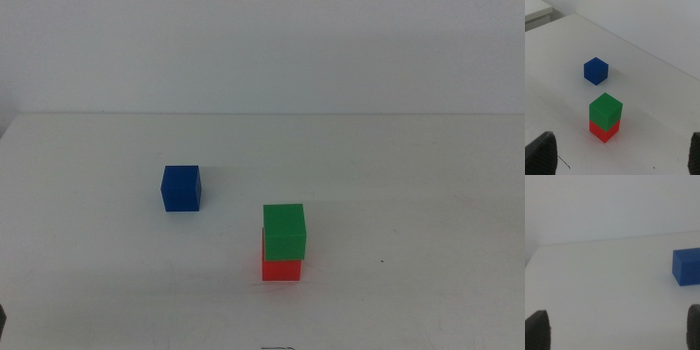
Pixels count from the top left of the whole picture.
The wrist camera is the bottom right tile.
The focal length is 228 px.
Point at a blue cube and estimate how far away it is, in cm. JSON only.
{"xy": [691, 266], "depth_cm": 38.2}
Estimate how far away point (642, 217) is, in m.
0.60
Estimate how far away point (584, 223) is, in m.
0.61
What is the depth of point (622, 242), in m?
0.61
